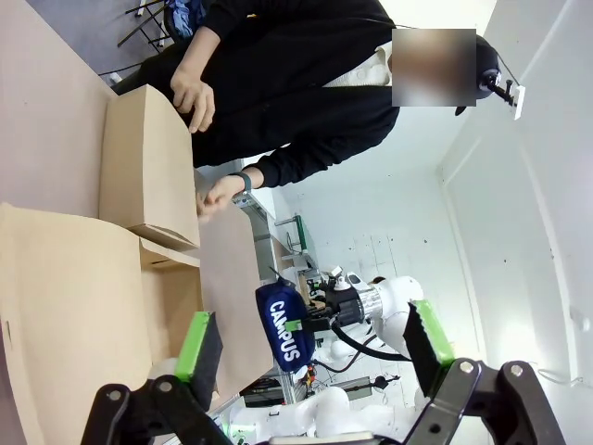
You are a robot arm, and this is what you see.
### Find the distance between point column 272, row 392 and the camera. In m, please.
Close to 2.325 metres.

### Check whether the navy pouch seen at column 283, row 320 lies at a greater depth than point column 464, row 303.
No.

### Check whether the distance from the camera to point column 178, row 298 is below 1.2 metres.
Yes.

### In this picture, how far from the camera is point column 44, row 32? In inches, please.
Approximately 12.7 inches.

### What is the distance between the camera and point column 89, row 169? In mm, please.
Its depth is about 428 millimetres.

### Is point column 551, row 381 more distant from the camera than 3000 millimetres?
No.

